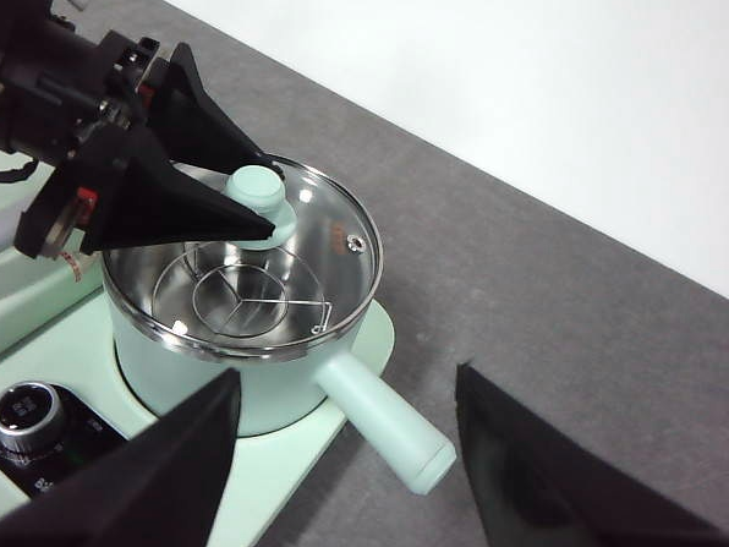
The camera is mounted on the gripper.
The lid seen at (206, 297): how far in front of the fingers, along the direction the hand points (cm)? Still 21.3 centimeters.
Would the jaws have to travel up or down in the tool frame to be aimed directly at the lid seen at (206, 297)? In the gripper frame, pointing straight at the lid seen at (206, 297) requires the gripper to move down.
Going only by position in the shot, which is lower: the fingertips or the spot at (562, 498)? In the shot, the spot at (562, 498) appears lower than the fingertips.
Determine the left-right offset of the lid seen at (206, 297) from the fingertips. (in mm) 90 millimeters to the left to line up with the lid seen at (206, 297).
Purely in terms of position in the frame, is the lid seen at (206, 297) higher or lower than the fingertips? In the frame, the lid seen at (206, 297) appears higher than the fingertips.
